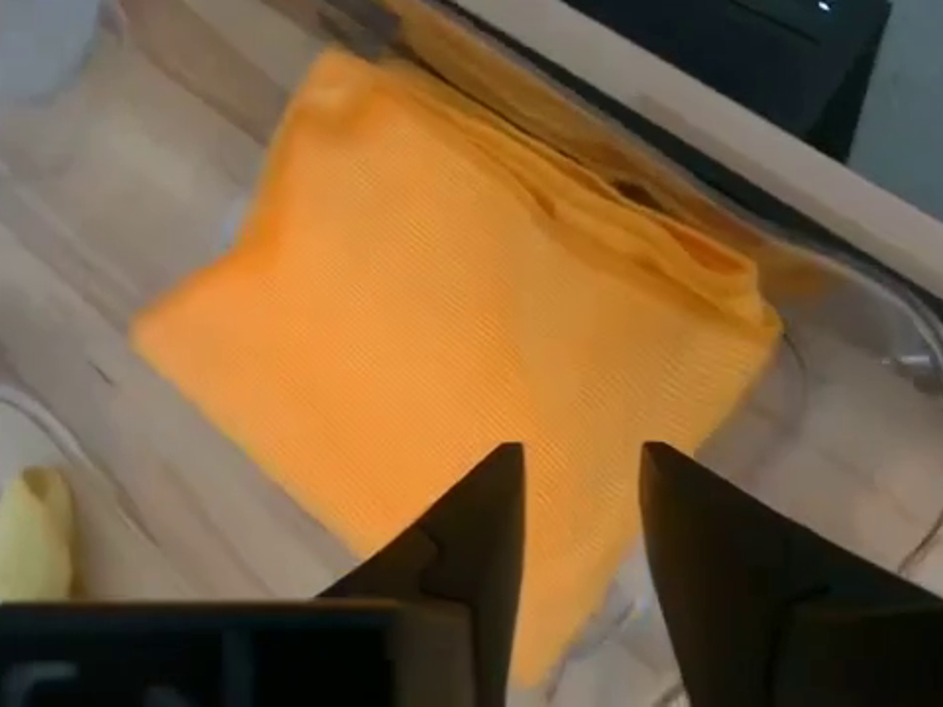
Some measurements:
For a narrow frame that holds only half the photo, left or right, which half should go in so the part of the cloth @ (18, 570) is excluded? Format: JSON
Answer:
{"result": "right"}
Which thirds line would the cloth @ (18, 570) have to cross the centre of the frame to reach: right or left? Format: JSON
Answer:
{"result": "right"}
